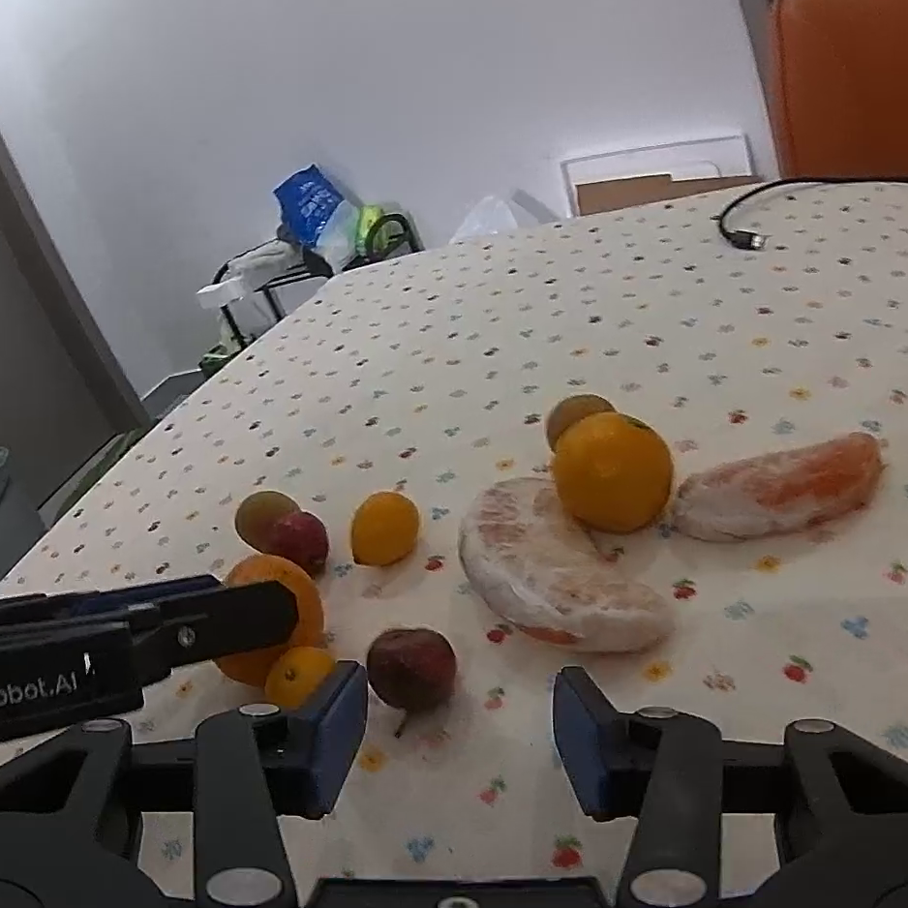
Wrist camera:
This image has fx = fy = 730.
Operator: width of the mid orange?
A: 0.039 meters
B: 0.062 meters
C: 0.015 meters
D: 0.024 meters
Robot: A
Operator: need distance the dark red fruit @ (410, 666) to the mid orange @ (612, 469)
A: 0.294 meters
B: 0.083 meters
C: 0.553 meters
D: 0.157 meters
Robot: B
